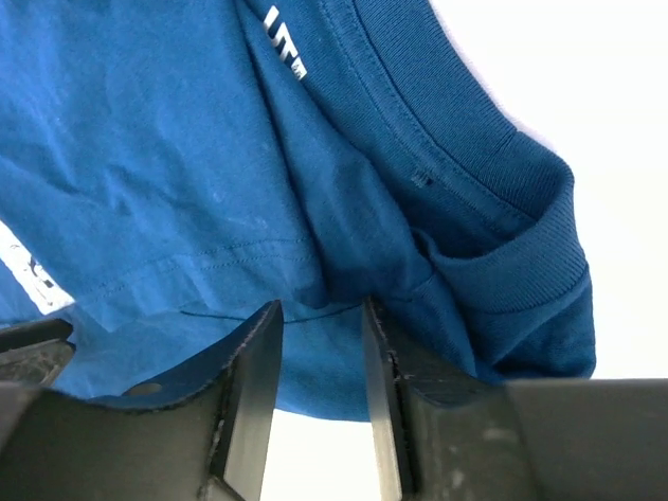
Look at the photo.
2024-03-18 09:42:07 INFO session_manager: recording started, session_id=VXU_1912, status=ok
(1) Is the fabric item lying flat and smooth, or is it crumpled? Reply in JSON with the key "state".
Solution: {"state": "crumpled"}
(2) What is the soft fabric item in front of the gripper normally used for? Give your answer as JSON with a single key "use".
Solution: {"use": "wearing as clothing"}
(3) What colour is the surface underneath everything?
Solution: White
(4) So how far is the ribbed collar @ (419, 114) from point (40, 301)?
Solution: 324 mm
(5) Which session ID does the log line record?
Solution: The session ID in the log line is VXU_1912.
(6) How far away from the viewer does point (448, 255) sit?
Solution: 126 mm
